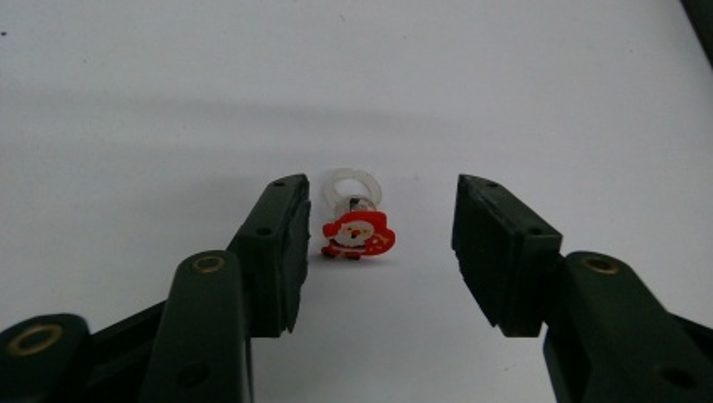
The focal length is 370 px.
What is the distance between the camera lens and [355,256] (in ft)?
0.43

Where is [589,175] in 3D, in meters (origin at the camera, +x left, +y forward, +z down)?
(-0.116, 0.182, -0.013)

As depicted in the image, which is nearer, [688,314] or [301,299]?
[301,299]

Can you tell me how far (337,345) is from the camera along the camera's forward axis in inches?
4.83

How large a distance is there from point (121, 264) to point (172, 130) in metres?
0.05

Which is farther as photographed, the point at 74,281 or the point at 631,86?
the point at 631,86

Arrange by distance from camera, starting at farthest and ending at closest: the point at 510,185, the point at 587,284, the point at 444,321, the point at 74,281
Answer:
the point at 510,185, the point at 444,321, the point at 74,281, the point at 587,284

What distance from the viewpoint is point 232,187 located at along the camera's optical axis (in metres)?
0.13

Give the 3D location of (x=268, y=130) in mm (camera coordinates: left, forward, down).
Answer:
(34, 141, -28)

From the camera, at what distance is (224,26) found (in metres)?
0.15

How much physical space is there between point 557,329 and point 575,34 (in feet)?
0.69

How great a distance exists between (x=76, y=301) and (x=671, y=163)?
280mm

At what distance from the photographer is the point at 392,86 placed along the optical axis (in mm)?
165

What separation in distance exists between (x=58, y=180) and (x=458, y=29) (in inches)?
7.26

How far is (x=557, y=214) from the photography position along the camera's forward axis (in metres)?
0.17

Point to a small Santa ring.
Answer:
[359,232]

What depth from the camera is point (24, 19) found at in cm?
12.9

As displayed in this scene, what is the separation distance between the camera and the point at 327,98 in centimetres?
15.3
